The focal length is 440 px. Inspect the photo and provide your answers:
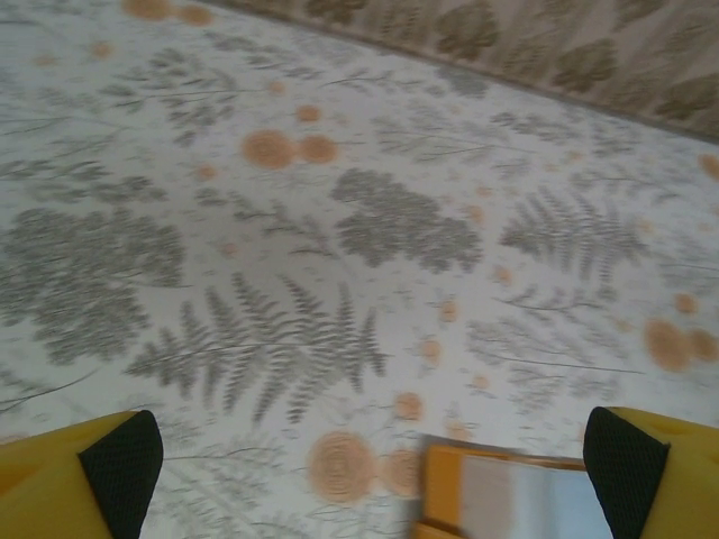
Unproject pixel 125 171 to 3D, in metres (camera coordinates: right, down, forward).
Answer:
(-0.169, -0.070, 0.309)

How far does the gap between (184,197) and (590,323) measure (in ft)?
1.082

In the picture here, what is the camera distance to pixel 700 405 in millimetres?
347

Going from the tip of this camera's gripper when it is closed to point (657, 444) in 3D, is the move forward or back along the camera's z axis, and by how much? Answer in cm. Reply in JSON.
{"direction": "back", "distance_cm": 2.2}

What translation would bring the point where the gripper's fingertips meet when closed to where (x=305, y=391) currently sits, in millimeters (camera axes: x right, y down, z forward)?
(-38, 42, 181)

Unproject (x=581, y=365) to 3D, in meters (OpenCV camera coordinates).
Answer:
(0.168, 0.073, 0.335)

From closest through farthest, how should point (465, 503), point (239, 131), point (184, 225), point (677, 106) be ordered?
point (465, 503) < point (184, 225) < point (239, 131) < point (677, 106)

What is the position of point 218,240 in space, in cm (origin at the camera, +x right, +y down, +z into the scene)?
(-10.1, -2.0, 30.4)

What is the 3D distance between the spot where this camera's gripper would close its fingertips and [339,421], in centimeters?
18.9

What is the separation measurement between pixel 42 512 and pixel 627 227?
1.538 feet

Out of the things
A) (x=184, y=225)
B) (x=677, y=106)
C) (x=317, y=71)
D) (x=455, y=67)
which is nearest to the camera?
(x=184, y=225)

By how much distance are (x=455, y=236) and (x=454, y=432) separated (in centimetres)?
15.3

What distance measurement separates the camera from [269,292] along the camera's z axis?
11.69 inches

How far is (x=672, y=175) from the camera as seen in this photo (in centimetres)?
46.9

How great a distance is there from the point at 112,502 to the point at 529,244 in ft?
1.170

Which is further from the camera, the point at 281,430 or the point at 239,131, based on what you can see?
the point at 239,131

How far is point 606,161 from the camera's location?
45.1 cm

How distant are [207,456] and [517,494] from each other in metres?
0.189

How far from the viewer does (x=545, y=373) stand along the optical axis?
323 mm

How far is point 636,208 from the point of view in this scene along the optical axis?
43.1 centimetres

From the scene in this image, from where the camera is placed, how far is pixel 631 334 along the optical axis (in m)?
0.360

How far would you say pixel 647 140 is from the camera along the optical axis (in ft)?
1.594

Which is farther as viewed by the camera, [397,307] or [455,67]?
[455,67]

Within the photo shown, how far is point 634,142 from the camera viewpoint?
47.8 centimetres

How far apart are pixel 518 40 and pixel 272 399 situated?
0.427 metres

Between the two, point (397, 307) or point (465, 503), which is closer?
point (465, 503)

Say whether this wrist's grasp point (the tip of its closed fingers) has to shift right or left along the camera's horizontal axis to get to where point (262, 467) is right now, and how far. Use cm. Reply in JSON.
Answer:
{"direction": "left", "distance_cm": 6.0}
